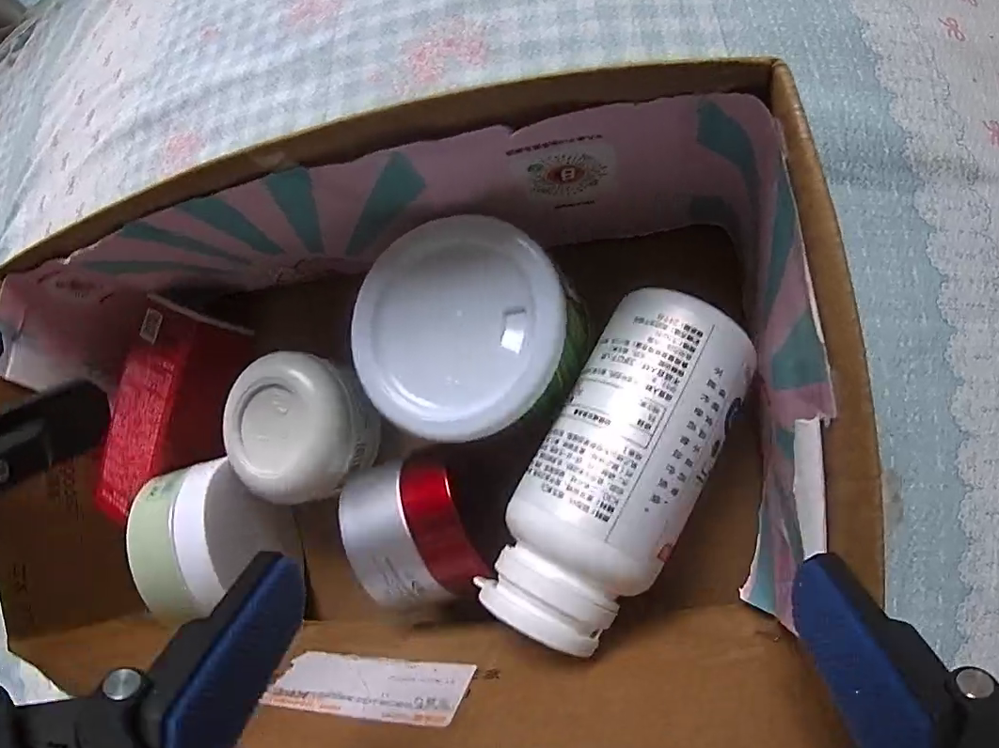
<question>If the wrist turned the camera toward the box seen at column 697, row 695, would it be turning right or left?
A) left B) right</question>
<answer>B</answer>
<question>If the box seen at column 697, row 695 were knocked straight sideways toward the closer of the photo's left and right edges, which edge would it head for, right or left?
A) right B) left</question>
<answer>A</answer>
